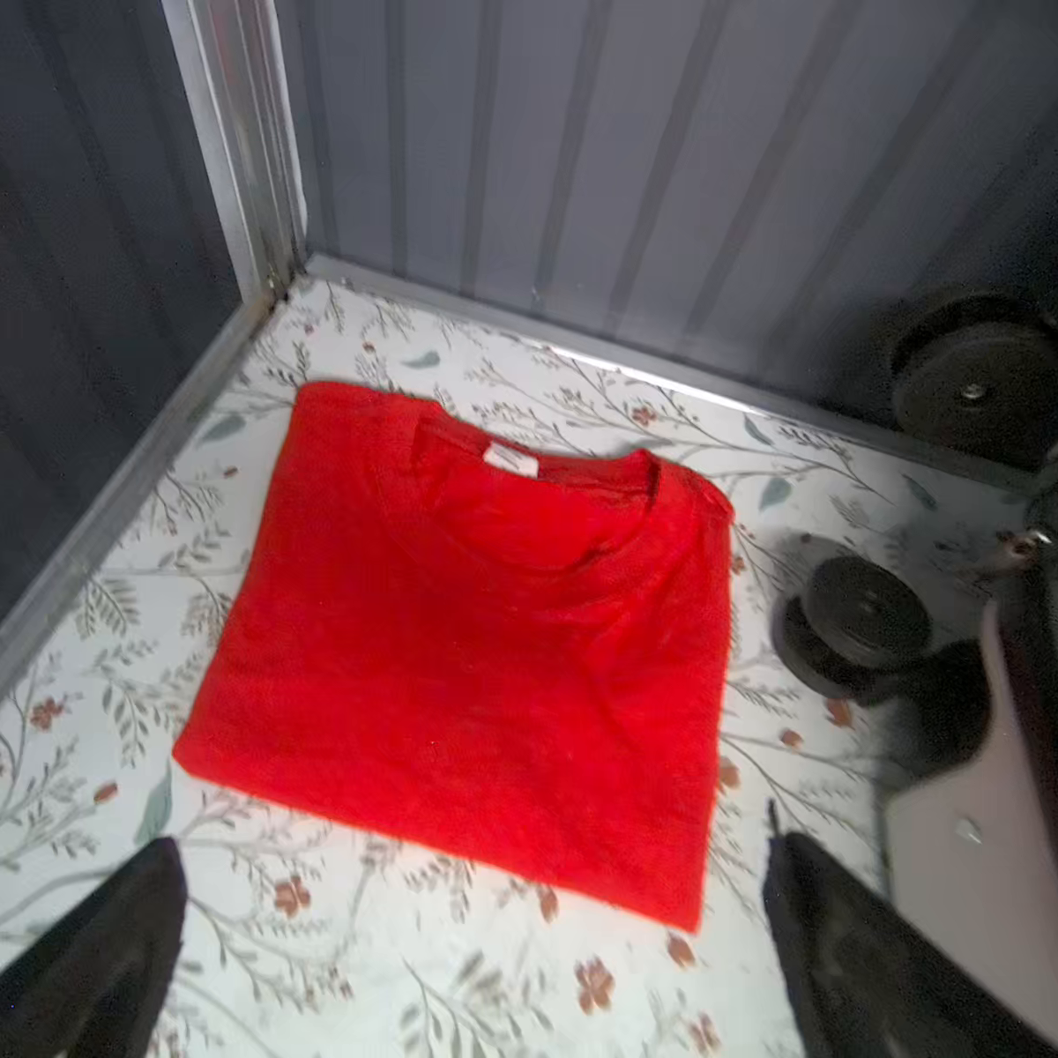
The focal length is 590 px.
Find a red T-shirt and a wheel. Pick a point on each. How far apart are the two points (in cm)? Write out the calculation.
Red T-shirt: at (465, 677), depth ≈ 27.9 cm
Wheel: at (865, 614), depth ≈ 28.3 cm
Offset in the image plane ≈ 19.2 cm
Depth offset = 28.3 − 27.9 = 0.4 cm
Straight-line distance = √(offset in the image plane² + depth offset²) = √(19.2² + 0.4²) = 19.2 cm
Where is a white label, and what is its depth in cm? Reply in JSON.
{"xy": [501, 457], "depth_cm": 33.2}
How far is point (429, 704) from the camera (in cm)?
27.1
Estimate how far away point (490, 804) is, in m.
0.253
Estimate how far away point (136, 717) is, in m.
0.277
